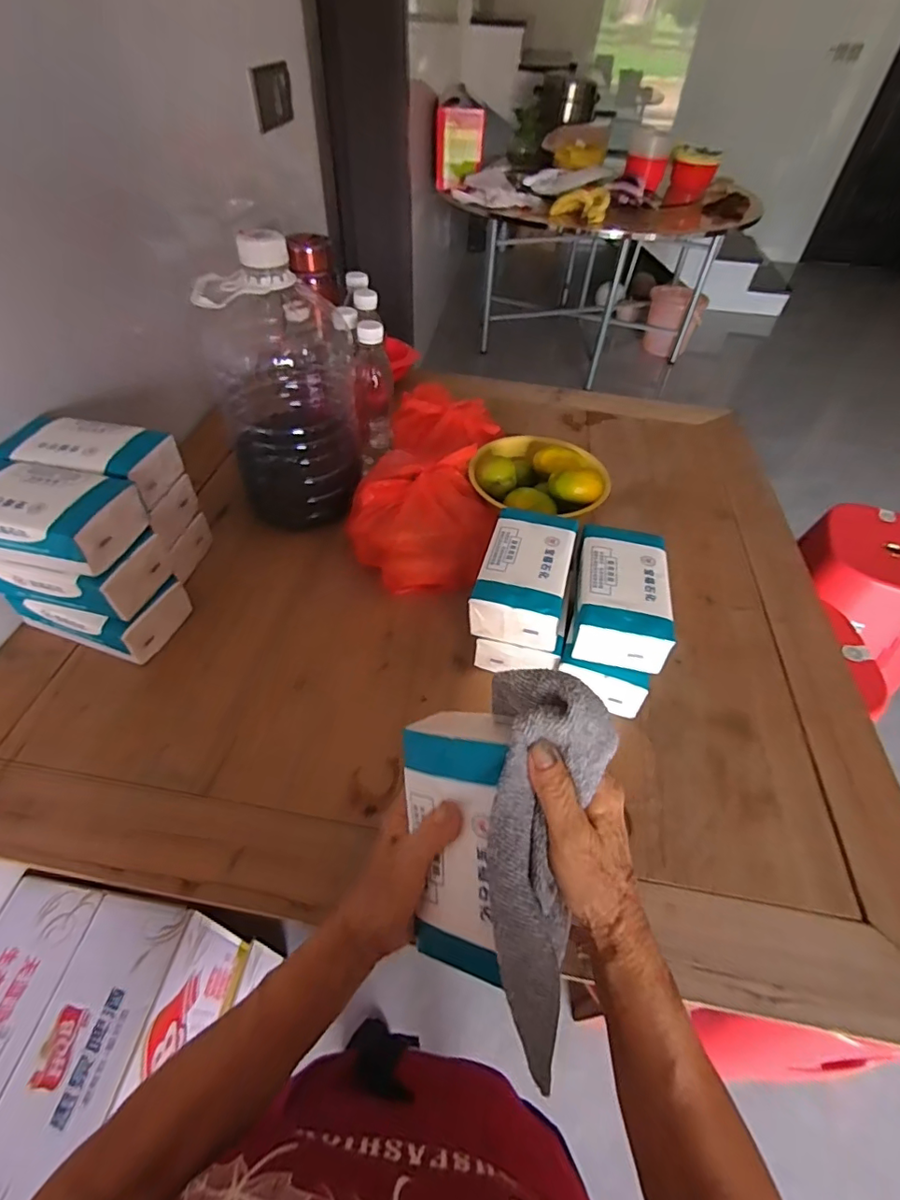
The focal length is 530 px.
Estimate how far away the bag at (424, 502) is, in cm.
75.2
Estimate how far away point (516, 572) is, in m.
0.550
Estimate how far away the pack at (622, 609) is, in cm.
56.0
